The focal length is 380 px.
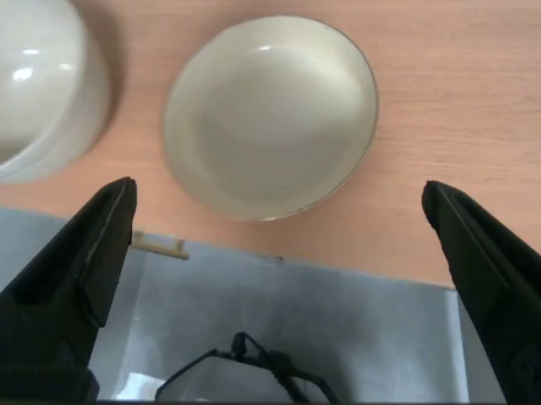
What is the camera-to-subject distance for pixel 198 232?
27.7 centimetres

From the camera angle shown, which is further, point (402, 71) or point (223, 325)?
point (223, 325)

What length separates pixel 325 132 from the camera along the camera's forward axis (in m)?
0.28

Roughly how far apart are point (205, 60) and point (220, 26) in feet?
0.15

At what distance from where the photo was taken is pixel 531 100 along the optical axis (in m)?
0.26

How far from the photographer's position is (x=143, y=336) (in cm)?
109.8

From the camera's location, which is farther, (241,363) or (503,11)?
(241,363)

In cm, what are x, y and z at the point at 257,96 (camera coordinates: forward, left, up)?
(30.6, 1.0, 8.5)

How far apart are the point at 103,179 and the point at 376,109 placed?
220 mm

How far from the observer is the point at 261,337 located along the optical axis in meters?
1.00

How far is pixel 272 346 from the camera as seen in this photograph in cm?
98.9

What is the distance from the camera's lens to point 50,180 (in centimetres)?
32.2

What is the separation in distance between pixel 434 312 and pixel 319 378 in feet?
1.03

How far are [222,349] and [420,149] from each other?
907 mm

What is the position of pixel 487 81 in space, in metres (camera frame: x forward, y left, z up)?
(0.270, -0.151, 0.085)

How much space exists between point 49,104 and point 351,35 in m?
0.26

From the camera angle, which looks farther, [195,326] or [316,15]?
[195,326]

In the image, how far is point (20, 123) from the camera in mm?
315

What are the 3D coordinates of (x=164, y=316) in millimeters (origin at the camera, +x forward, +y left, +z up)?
(1088, 304, -329)

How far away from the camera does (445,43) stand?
28.7 centimetres

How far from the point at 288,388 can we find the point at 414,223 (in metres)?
0.69
